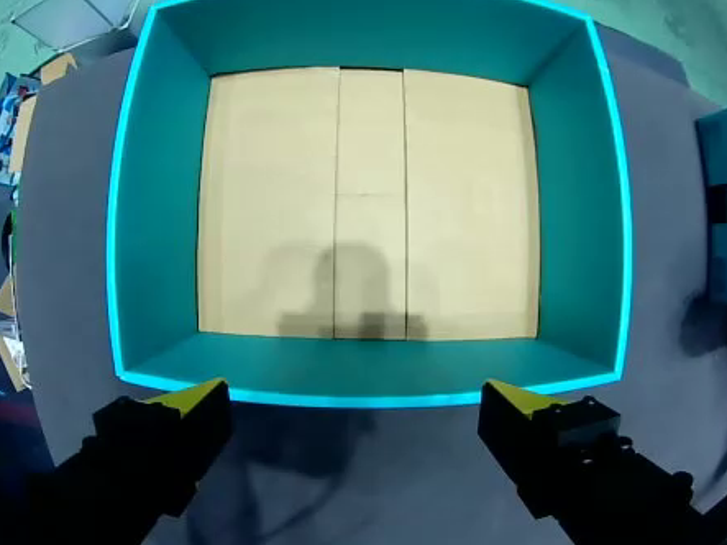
Operator: Would you say the surface at (394, 424) or the surface at (192, 355) is farther from the camera?
Robot: The surface at (394, 424).
Operator: Which of the surface at (498, 66) and the surface at (460, 480) is the camera farther from?
Robot: The surface at (460, 480).
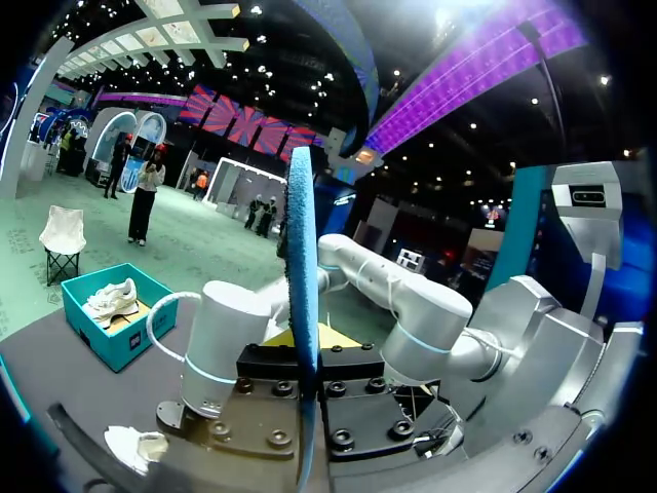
Operator: Would you say the surface at (457, 137) or the surface at (438, 81) is farther from the camera?
Robot: The surface at (457, 137).
Operator: Which of the surface at (465, 105) and the surface at (329, 72) is the camera farther from?
Robot: The surface at (329, 72).
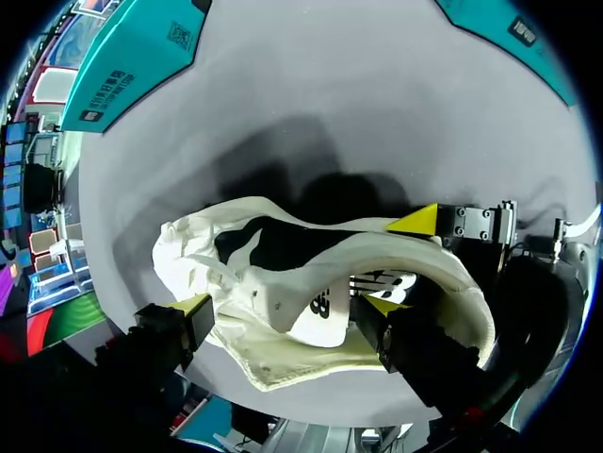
Operator: Would you say the surface at (352, 192) or the surface at (318, 289) is farther from the camera?
Robot: The surface at (352, 192).
Operator: Which of the surface at (234, 190) and the surface at (296, 377) is the camera farther from?
Robot: The surface at (234, 190).
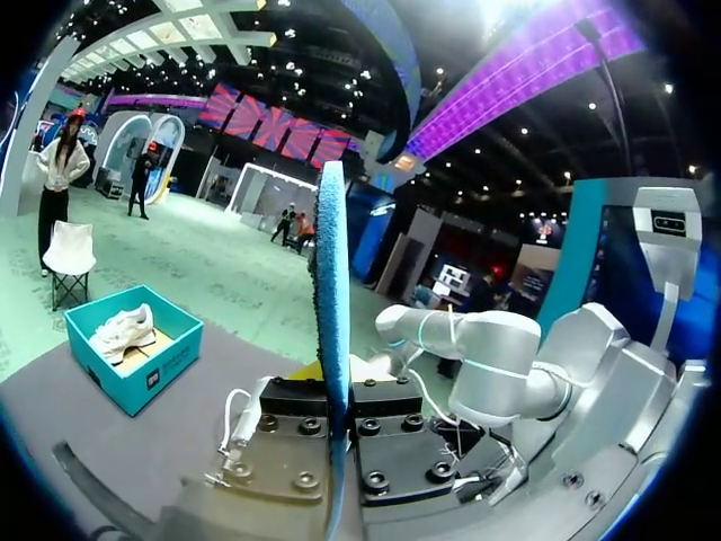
Operator: Which of the surface at (519, 118) and the surface at (412, 353) is the camera farther from?
Robot: The surface at (519, 118).
